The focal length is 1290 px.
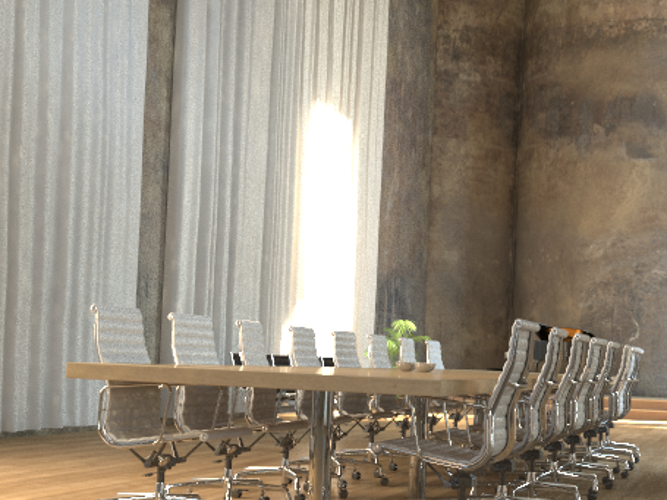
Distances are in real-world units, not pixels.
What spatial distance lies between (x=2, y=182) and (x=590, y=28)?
16.2m

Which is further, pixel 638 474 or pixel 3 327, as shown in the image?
pixel 3 327

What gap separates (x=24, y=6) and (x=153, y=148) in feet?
9.68

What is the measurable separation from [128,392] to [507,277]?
2097cm

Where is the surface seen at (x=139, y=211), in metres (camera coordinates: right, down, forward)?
(-1.97, -0.37, 13.45)

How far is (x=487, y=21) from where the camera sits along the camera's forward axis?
85.9 ft

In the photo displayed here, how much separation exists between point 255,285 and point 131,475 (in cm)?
809

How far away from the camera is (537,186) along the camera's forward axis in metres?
25.5

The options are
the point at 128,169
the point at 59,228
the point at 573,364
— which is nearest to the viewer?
the point at 573,364

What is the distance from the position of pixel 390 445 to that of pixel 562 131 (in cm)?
2034

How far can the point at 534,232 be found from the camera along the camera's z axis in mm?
25439

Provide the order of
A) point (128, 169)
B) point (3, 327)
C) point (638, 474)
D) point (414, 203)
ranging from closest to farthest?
point (638, 474) < point (3, 327) < point (128, 169) < point (414, 203)

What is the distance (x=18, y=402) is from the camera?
11220mm

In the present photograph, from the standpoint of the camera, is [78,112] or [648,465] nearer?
[648,465]

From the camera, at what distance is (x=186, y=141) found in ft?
47.3

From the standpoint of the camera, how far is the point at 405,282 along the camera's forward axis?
23.9 meters

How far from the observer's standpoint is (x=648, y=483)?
926 centimetres

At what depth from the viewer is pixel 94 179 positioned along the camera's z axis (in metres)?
12.4

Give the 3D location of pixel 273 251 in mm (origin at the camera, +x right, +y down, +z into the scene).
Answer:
(-772, 30, 16888)

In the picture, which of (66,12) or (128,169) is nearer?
(66,12)

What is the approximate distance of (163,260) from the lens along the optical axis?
14.3 metres

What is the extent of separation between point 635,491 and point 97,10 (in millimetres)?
6999

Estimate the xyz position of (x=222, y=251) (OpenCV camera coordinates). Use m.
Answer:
(-1.29, 0.03, 15.26)
